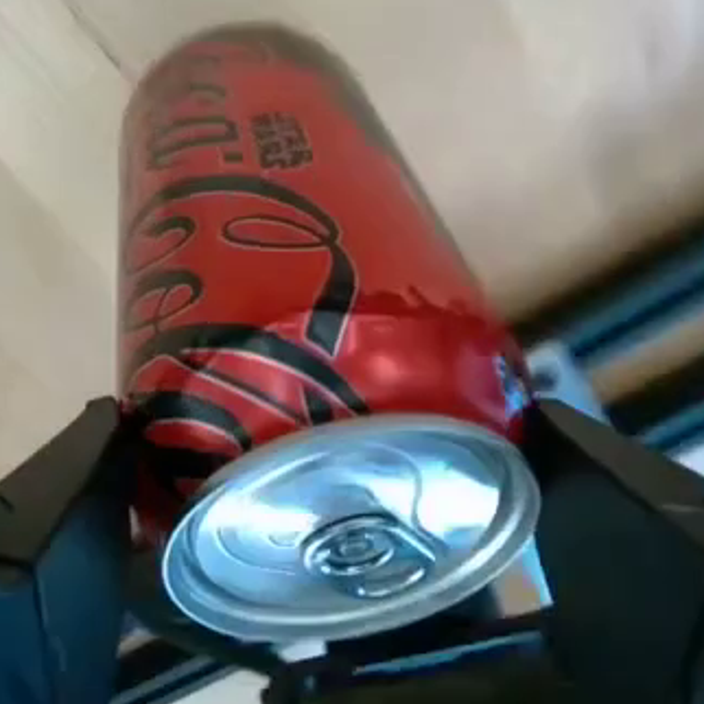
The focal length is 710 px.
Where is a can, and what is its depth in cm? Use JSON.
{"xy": [326, 372], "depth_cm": 8.7}
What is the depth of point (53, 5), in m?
0.19
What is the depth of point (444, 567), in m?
0.10
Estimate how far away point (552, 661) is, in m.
0.18
